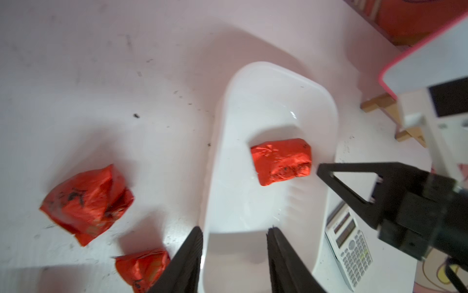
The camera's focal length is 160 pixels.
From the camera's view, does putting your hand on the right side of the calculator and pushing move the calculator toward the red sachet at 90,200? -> yes
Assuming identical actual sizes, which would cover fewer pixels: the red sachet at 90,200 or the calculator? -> the calculator
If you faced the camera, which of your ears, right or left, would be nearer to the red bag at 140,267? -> right
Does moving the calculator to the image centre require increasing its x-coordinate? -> no
